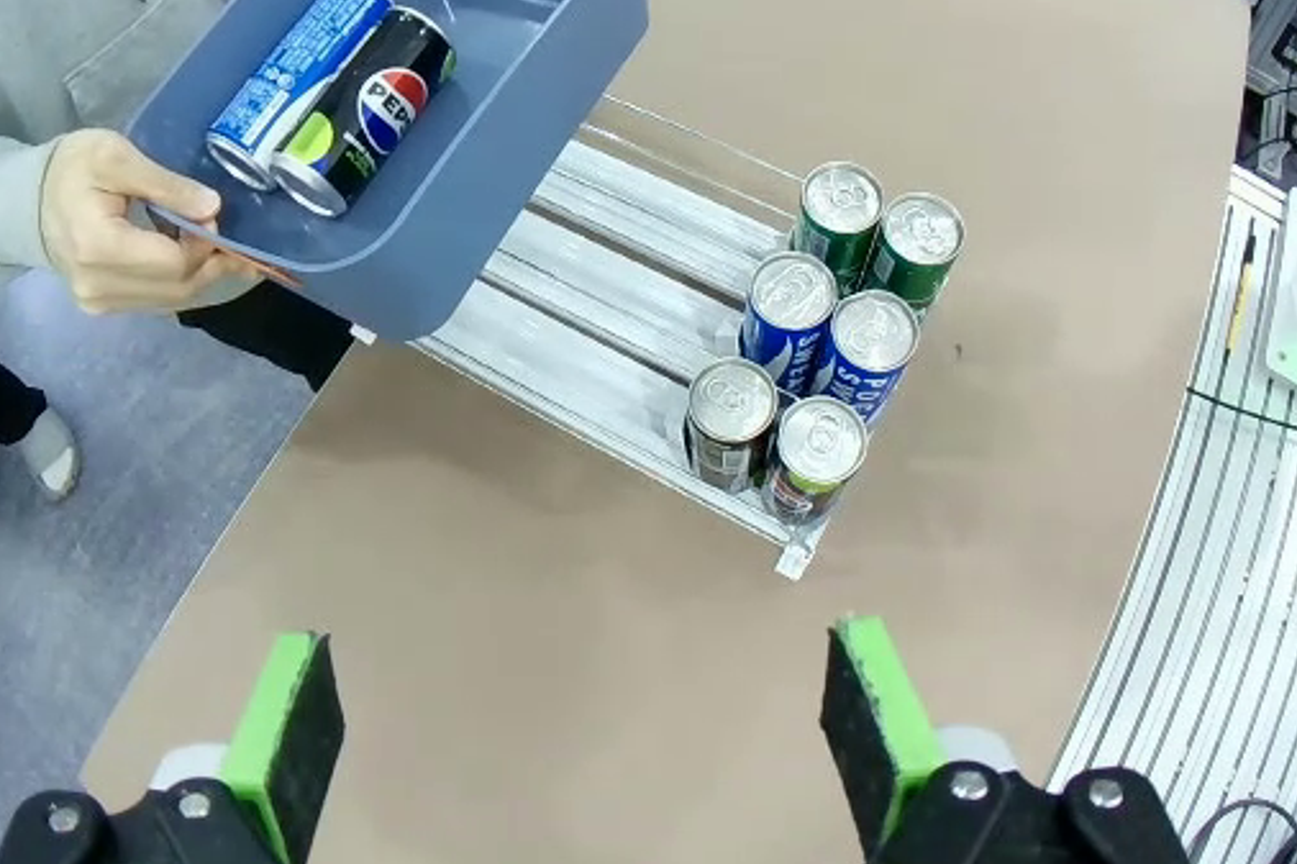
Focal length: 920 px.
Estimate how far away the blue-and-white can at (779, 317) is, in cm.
54.1
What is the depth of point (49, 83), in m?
0.498
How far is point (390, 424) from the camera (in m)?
0.670
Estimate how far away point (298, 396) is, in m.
1.673
